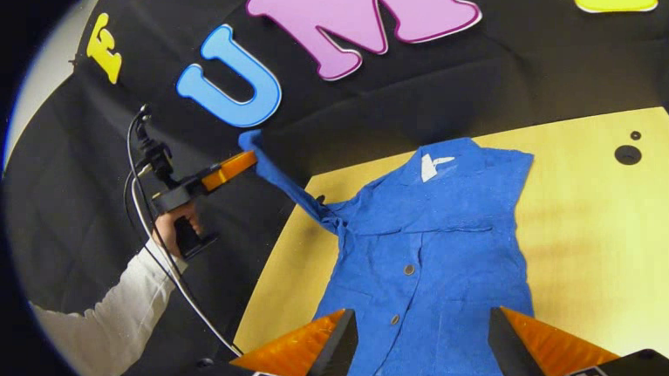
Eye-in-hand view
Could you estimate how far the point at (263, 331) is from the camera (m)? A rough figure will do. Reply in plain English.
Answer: About 0.69 meters.
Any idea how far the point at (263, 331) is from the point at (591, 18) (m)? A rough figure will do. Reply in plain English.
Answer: Around 1.08 meters.
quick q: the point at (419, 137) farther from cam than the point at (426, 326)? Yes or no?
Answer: Yes
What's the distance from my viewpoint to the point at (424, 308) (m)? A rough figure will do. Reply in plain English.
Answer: I'd estimate 0.41 meters.
